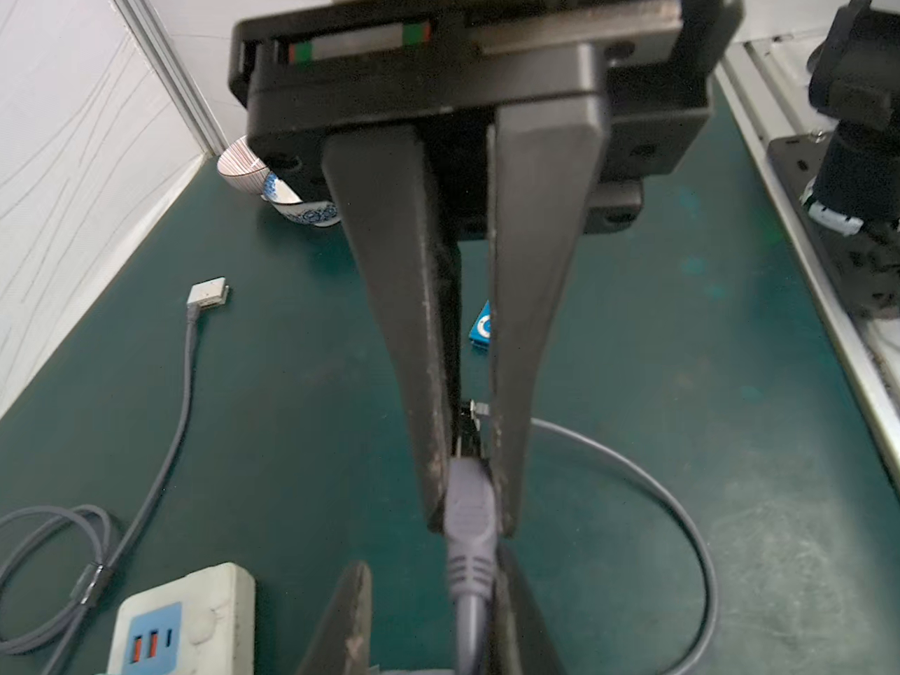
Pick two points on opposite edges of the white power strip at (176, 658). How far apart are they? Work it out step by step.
Physical size ≈ 8.4 cm
Edge pixels: (109, 657), (253, 660)
Size in the image = √((253 − 109)² + (660 − 657)²) = 144 px
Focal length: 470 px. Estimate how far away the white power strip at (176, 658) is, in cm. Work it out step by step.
Depth = focal length × physical size / size in the image = 470 × 8.4 / 144 = 27.4 cm
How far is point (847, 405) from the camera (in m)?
0.281
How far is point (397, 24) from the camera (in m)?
0.092
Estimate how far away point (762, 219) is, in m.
0.387
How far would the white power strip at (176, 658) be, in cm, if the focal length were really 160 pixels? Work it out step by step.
Depth = focal length × physical size / size in the image = 160 × 8.4 / 144 = 9.3 cm
